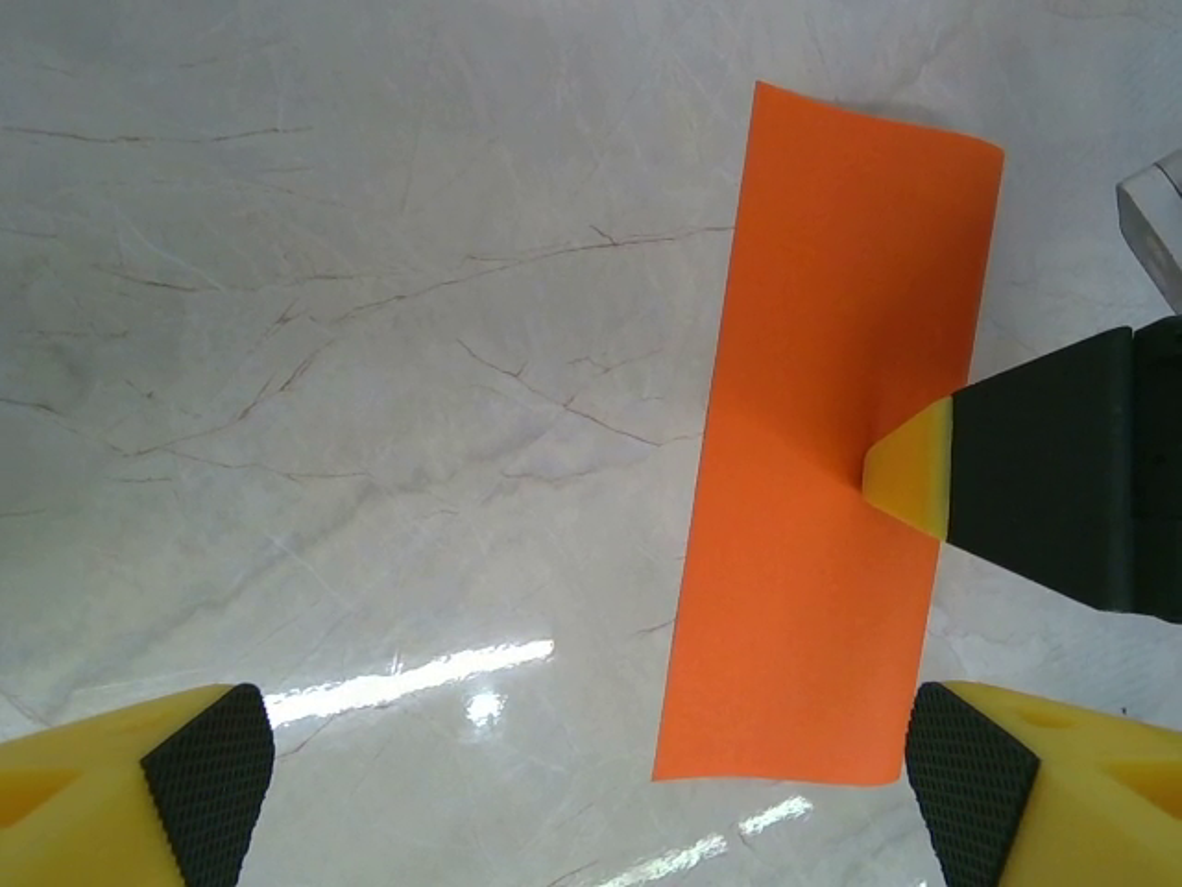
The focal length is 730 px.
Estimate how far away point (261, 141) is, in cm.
12.6
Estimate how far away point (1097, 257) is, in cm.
30.8
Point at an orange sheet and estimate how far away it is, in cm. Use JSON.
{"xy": [863, 226], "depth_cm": 21.9}
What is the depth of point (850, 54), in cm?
20.5
